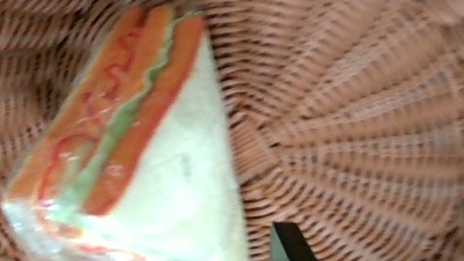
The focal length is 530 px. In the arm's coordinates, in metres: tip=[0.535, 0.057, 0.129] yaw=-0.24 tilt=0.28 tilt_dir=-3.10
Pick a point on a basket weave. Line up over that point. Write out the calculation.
Basket weave: pixel (397, 33)
Going straight down, the gripper lands at: (127, 217)
Error right in the image ≈ 0.092 m
Error up in the image ≈ 0.044 m
Image right, in the arm's axes = (cos(yaw), sin(yaw)) = (cos(-0.24), sin(-0.24)) = (0.971, -0.238)
Image up, in the arm's axes = (-sin(yaw), cos(yaw)) = (0.238, 0.971)
Move = error right · image right + error up · image up = 0.092 · (0.971, -0.238) + 0.044 · (0.238, 0.971) = (0.100, 0.021) m
Goal = tip + move = (0.535, 0.057) + (0.100, 0.021) = (0.635, 0.078) m
Length of the move = √(0.100² + 0.021²) = 0.102 m
Lined up before the move (within 0.02 m)? 0.102 ≥ 0.02, so no
